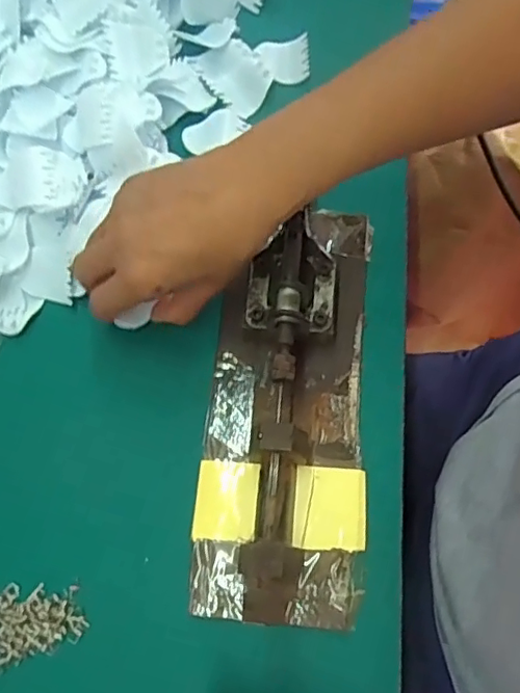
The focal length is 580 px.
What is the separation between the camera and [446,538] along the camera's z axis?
1.438 ft

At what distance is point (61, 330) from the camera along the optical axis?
432 millimetres

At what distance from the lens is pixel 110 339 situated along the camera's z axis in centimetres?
43.8

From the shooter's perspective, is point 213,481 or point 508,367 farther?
point 508,367

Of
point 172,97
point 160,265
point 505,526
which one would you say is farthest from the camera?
point 172,97

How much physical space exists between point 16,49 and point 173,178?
0.21m

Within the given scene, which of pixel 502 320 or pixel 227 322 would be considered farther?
pixel 502 320

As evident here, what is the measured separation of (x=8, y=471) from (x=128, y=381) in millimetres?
104

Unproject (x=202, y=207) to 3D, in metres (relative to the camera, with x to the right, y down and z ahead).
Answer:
(-0.030, -0.073, 0.331)

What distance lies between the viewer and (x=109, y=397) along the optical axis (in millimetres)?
440

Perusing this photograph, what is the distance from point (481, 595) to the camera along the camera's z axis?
37.1 cm

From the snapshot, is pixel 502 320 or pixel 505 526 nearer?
pixel 505 526

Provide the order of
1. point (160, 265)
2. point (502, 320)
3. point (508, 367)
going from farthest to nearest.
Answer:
point (502, 320)
point (508, 367)
point (160, 265)

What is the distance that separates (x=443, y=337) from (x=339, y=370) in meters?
0.66

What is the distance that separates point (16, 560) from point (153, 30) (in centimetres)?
39.7

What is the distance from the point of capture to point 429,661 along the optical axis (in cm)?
44.5

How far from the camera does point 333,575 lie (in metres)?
0.34

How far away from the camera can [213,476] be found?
0.37 meters

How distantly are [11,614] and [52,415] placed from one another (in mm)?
139

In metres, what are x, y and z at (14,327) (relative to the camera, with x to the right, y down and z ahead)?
(-0.170, -0.010, 0.422)

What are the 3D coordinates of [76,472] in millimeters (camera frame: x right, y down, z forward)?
(-134, 94, 426)

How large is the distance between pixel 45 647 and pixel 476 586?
0.941 feet

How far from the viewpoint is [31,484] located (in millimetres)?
415
